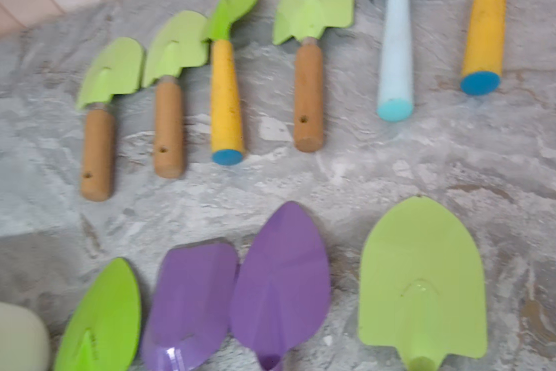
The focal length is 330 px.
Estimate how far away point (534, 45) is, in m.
0.242
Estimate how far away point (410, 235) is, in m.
0.223
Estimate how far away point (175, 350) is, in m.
0.216
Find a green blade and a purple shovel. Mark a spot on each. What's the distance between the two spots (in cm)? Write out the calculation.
Green blade: pixel (422, 313), depth ~ 19.5 cm
Purple shovel: pixel (282, 288), depth ~ 21.4 cm
Gap in the image plane ~ 8.4 cm
Depth gap = 21.4 - 19.5 = 1.9 cm
Distance = sqrt(gap in the image plane**2 + depth gap**2) = sqrt(8.4**2 + 1.9**2) = 8.6 cm
